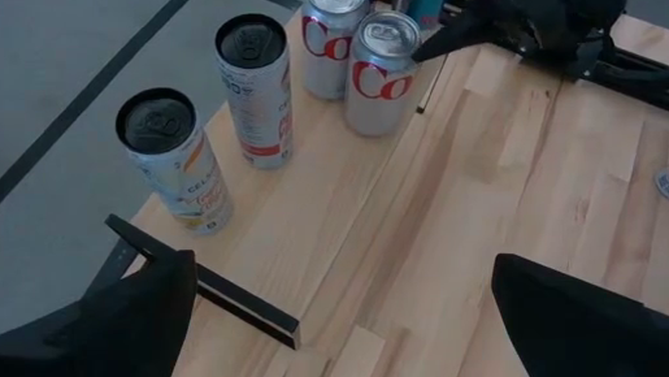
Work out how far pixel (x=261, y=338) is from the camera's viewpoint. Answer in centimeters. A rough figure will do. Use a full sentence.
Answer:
Along the camera's viewing axis, pixel (x=261, y=338) is 51 centimeters out.
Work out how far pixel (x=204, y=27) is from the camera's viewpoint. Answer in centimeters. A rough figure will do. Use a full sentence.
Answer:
Along the camera's viewing axis, pixel (x=204, y=27) is 185 centimeters out.
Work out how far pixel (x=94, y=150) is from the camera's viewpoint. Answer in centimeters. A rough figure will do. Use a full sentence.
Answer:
Along the camera's viewing axis, pixel (x=94, y=150) is 155 centimeters out.
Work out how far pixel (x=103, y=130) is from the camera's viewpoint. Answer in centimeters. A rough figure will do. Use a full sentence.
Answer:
Along the camera's viewing axis, pixel (x=103, y=130) is 159 centimeters out.
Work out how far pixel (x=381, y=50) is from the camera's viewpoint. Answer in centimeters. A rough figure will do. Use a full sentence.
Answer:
Along the camera's viewing axis, pixel (x=381, y=50) is 38 centimeters out.
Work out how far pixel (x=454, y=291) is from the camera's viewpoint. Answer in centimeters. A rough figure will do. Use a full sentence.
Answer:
Along the camera's viewing axis, pixel (x=454, y=291) is 55 centimeters out.
